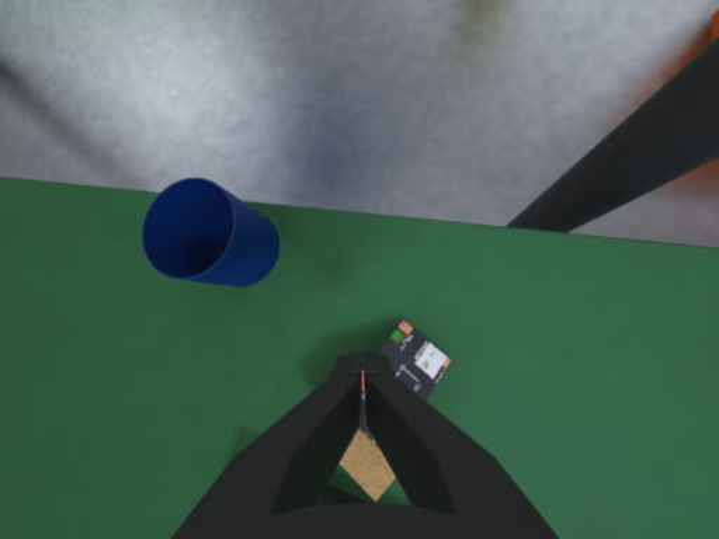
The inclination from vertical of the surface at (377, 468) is 90°.
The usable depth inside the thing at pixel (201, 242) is 0.058 meters.
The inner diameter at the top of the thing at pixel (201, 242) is 0.067 meters.
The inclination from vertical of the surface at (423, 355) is 55°.
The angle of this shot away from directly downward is 13°.
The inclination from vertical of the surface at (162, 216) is 0°.
